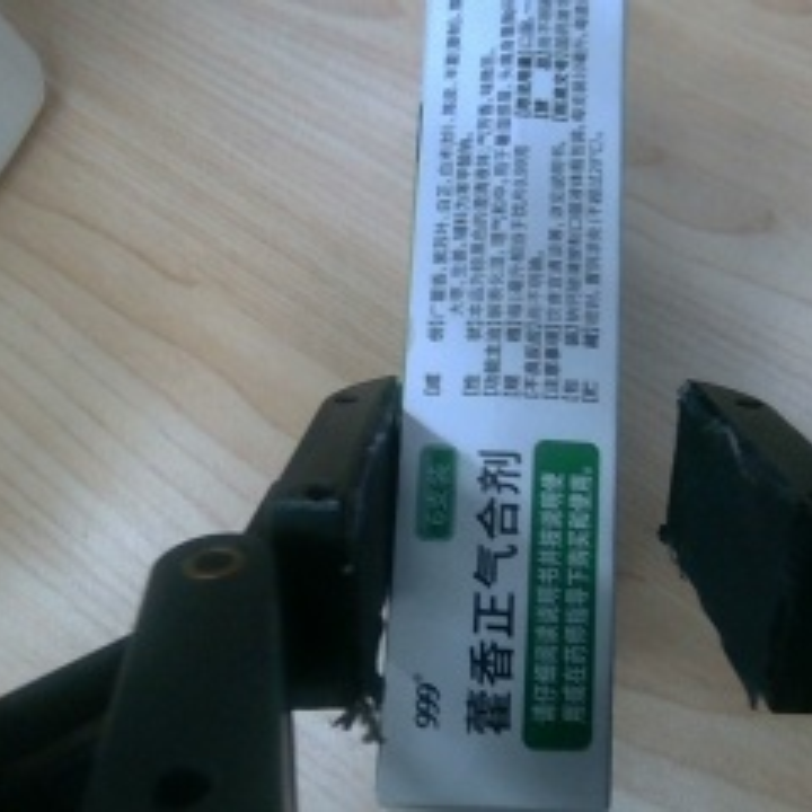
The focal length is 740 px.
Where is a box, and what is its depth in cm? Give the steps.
Location: (499, 617)
Edges: (404, 401), (613, 405)
Size in pixels = √((613 - 404)² + (405 - 401)²) = 209 px
Actual size ≈ 2.3 cm
Depth = focal length × actual size / size in pixels = 740 × 2.3 / 209 = 8.1 cm
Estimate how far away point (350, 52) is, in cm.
20.0
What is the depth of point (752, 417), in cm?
9.1
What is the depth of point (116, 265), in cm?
19.5
